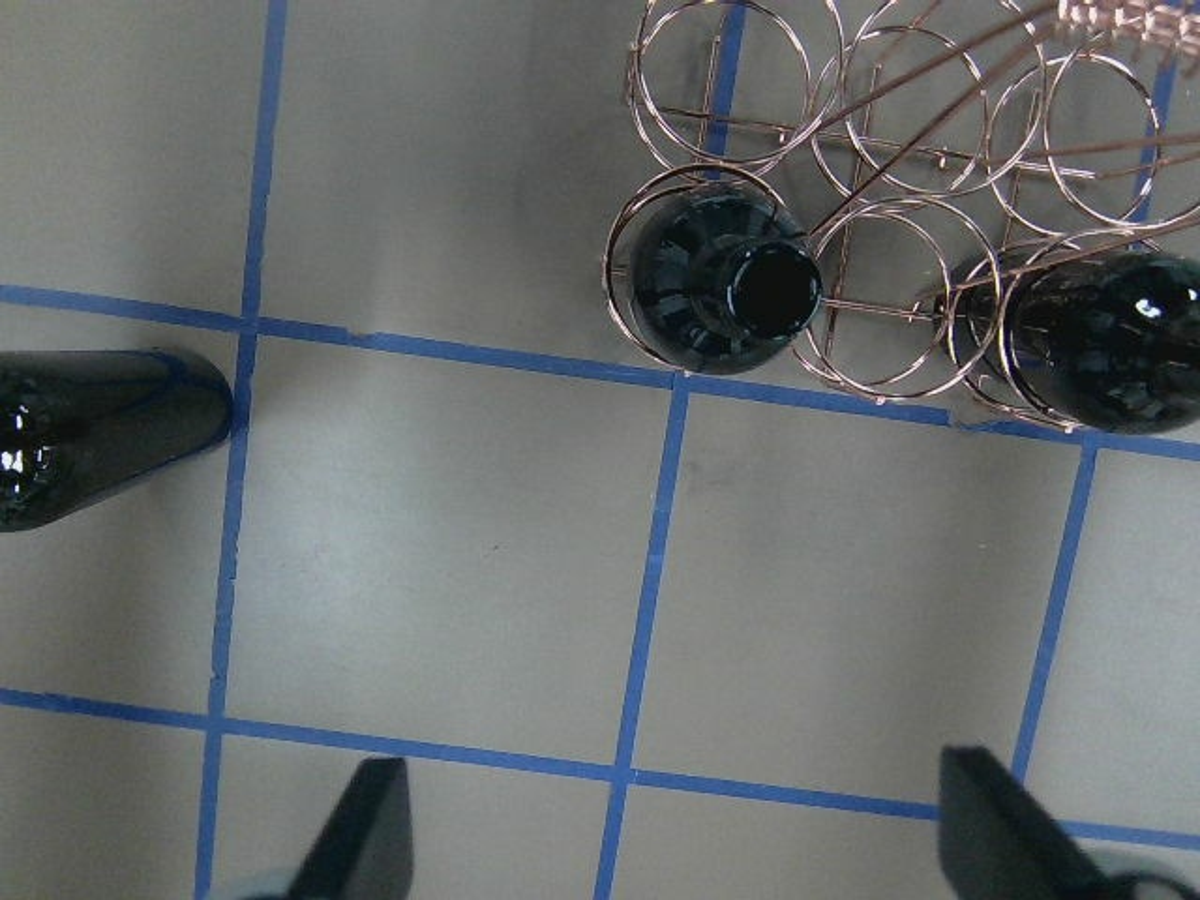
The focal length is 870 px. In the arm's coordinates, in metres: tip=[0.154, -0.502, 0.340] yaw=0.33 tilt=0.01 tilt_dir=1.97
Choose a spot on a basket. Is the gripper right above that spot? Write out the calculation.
Basket: at (882, 115)
Where the gripper would land: (627, 500)
Gap right in the picture ≈ 0.141 m
Gap up in the picture ≈ 0.211 m
Picture right, in the arm's axes = (cos(yaw), sin(yaw)) = (cos(0.33), sin(0.33)) = (0.946, 0.324)
Picture up, in the arm's axes = (-sin(yaw), cos(yaw)) = (-0.324, 0.946)
Move = gap right × picture right + gap up × picture up = 0.141 × (0.946, 0.324) + 0.211 × (-0.324, 0.946) = (0.065, 0.245) m
Target = tip + move = (0.154, -0.502) + (0.065, 0.245) = (0.219, -0.257) m
Distance to move = √(0.065² + 0.245²) = 0.253 m
Lined up (within 0.02 m)? 0.253 ≥ 0.02, so no
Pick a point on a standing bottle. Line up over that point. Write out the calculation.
Standing bottle: at (96, 441)
Where the gripper would land: (627, 500)
Gap right in the picture ≈ -0.219 m
Gap up in the picture ≈ 0.048 m
Picture right, in the arm's axes = (cos(yaw), sin(yaw)) = (cos(0.33), sin(0.33)) = (0.946, 0.324)
Picture up, in the arm's axes = (-sin(yaw), cos(yaw)) = (-0.324, 0.946)
Move = gap right × picture right + gap up × picture up = -0.219 × (0.946, 0.324) + 0.048 × (-0.324, 0.946) = (-0.223, -0.026) m
Target = tip + move = (0.154, -0.502) + (-0.223, -0.026) = (-0.069, -0.528) m
Distance to move = √((-0.223)² + (-0.026)²) = 0.225 m
Lined up before the move (within 0.02 m)? 0.225 ≥ 0.02, so no
